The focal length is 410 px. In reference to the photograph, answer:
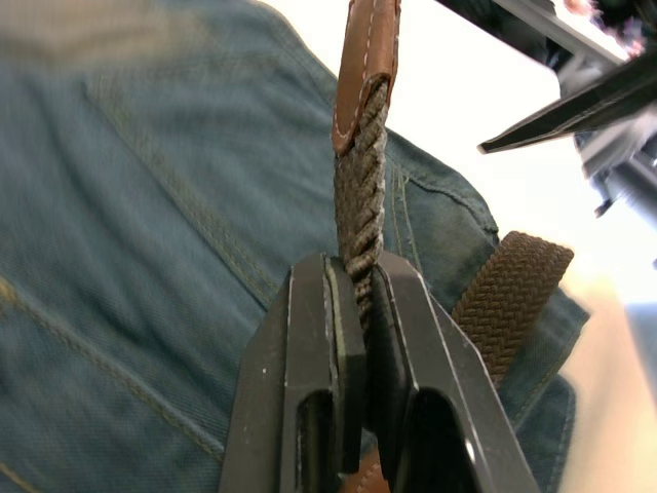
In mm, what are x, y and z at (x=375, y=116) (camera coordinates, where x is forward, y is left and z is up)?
(79, -10, 25)

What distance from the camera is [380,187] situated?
7.8 cm

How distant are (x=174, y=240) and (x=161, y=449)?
3.23 inches

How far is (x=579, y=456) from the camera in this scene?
0.186 meters

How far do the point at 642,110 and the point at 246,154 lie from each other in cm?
17.5

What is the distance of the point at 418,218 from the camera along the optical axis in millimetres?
228

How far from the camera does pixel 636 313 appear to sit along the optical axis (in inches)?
10.53

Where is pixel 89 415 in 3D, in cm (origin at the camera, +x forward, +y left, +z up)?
(12.4, 7.4, -5.3)

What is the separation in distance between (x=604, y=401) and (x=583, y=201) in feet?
0.623

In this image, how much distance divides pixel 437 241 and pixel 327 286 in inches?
6.12

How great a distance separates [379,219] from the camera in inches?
3.04

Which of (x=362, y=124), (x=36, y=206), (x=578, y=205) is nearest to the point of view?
(x=362, y=124)

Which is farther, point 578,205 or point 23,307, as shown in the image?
point 578,205

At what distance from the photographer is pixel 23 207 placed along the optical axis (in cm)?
15.6

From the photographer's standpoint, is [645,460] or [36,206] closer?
[36,206]

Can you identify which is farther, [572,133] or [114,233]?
[114,233]

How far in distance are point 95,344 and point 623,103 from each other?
19.0cm

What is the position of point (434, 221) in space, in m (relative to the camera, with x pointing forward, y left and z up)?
(0.227, -0.061, 0.014)

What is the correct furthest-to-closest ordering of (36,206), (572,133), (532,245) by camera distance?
(532,245)
(36,206)
(572,133)

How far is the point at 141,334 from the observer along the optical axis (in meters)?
0.143

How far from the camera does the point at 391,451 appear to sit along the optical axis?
0.063 meters

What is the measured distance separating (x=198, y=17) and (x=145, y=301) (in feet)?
0.734

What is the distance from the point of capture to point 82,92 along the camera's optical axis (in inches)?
7.95
